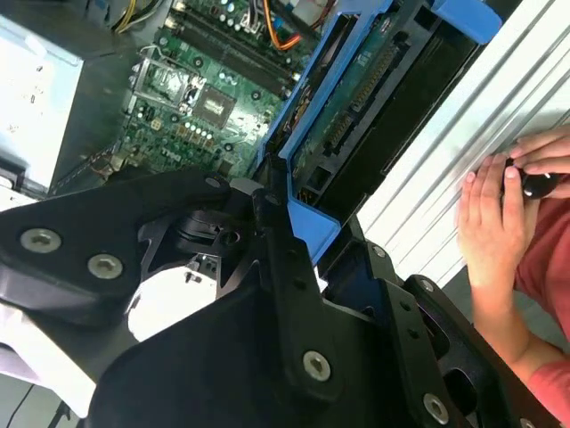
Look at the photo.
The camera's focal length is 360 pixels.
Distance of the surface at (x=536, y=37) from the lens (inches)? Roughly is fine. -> around 16in
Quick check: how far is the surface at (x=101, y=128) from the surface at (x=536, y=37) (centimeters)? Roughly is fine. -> around 51cm
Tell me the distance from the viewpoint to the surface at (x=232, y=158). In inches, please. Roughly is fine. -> around 18in
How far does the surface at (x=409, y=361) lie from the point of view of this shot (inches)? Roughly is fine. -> around 3in
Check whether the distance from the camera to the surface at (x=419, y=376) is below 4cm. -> no
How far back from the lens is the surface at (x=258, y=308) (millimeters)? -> around 78mm
